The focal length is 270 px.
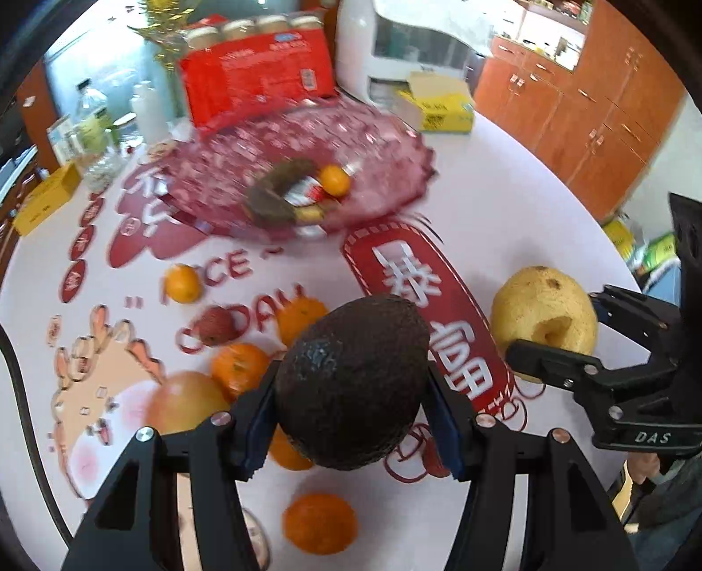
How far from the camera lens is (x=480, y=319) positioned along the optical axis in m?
0.228

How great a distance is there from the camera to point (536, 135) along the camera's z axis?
52.65 inches

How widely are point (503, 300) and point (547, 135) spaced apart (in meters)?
1.952

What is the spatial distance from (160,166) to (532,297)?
0.477m

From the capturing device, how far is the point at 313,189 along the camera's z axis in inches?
11.37

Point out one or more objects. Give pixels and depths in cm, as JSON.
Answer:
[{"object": "avocado", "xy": [351, 378], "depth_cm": 8.2}]

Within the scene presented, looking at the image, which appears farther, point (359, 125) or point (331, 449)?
point (359, 125)

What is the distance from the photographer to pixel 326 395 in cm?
8.0

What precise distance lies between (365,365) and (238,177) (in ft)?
0.985

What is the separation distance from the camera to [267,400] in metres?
0.086

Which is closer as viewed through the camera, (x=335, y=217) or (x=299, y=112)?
(x=335, y=217)

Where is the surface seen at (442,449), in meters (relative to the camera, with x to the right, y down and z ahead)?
(0.031, 0.054, 0.076)

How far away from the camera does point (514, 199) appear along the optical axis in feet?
1.130

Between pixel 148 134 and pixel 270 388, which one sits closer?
pixel 270 388

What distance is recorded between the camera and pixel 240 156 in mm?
299

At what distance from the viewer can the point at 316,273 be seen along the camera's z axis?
0.237 m

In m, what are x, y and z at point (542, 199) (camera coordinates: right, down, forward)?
(0.325, -0.151, 0.366)

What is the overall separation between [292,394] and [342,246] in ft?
0.613
